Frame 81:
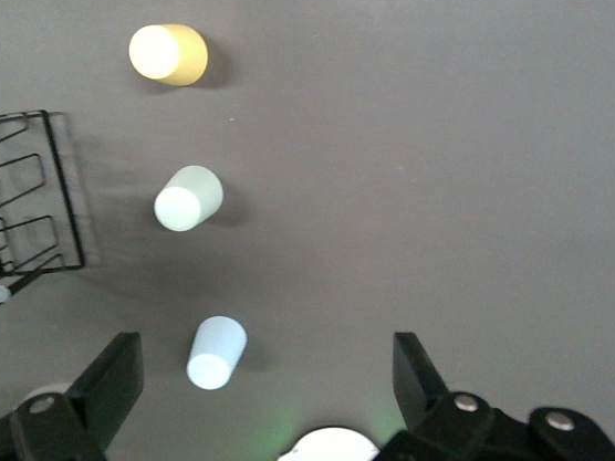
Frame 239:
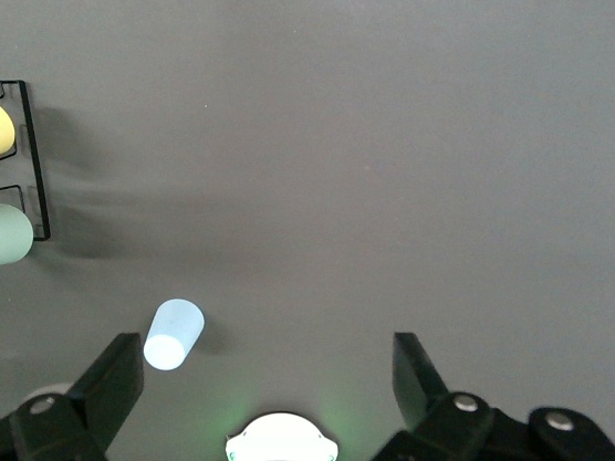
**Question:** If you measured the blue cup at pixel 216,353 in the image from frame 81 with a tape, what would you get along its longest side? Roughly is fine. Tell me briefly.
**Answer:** 104 mm or so.

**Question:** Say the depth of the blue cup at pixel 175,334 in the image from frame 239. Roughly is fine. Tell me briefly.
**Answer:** Depth: 586 mm.

